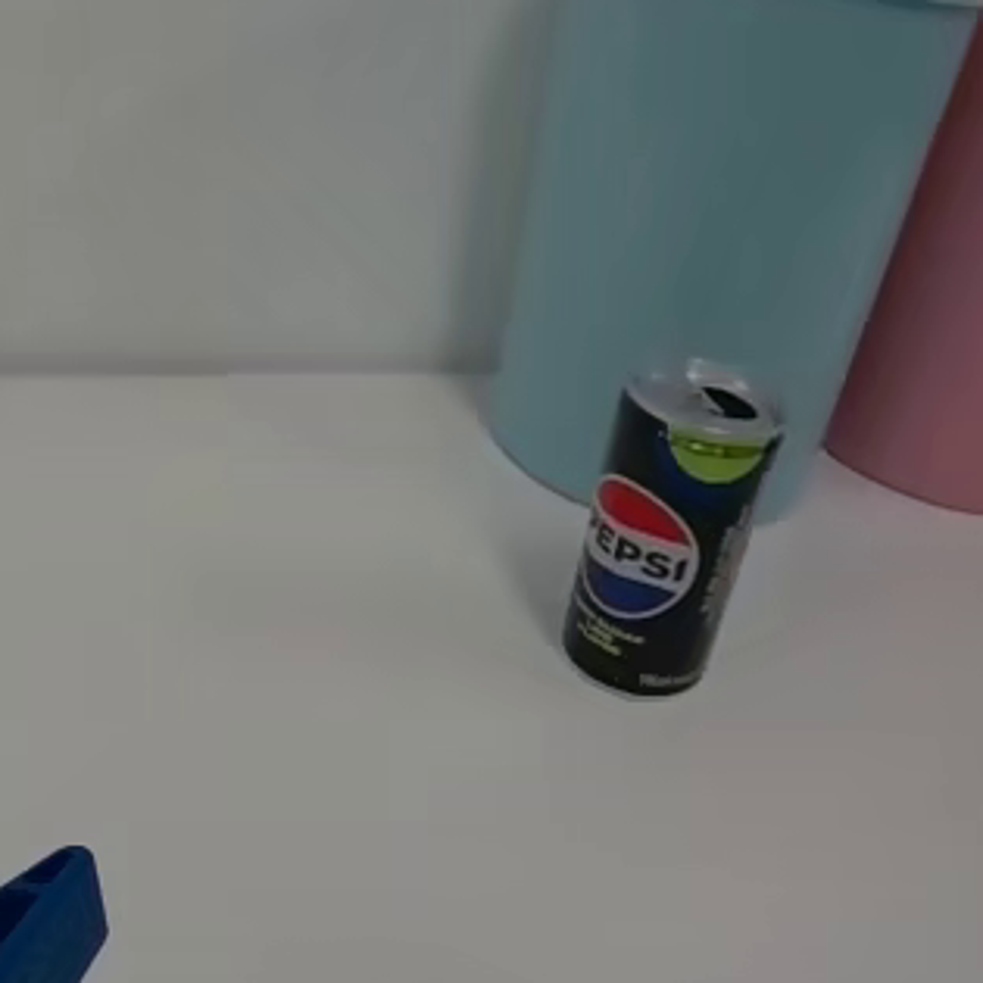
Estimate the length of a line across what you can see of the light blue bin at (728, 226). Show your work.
Real size ≈ 14.9 cm
Edges: (526, 179), (883, 268)
Apparent size = √((883 - 526)² + (268 - 179)²) = 368 px
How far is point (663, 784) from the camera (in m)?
0.377
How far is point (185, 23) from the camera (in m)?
0.480
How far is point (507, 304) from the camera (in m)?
0.599
